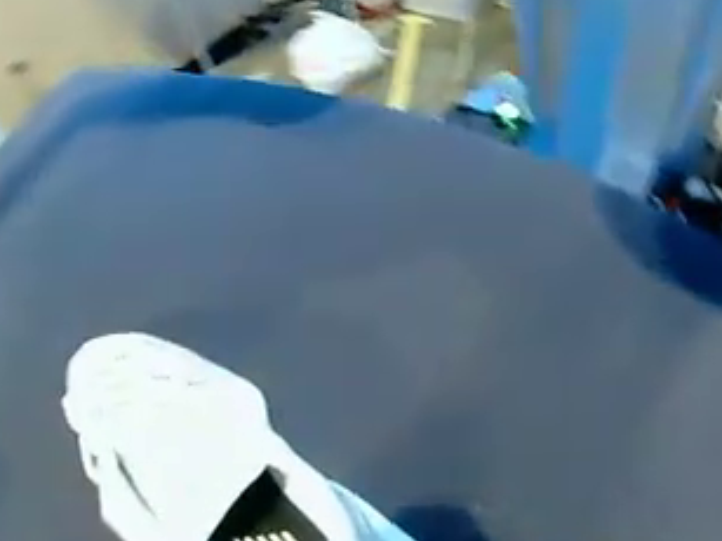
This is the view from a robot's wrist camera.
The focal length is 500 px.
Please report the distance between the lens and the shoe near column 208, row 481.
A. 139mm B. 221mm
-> B
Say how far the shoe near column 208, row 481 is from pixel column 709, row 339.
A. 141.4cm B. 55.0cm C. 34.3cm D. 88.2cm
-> C
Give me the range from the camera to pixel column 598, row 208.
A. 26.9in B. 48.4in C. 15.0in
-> C
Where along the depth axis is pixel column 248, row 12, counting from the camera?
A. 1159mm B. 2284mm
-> B
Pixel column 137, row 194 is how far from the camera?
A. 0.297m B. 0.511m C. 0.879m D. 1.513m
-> B
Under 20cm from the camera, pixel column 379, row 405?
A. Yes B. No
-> B
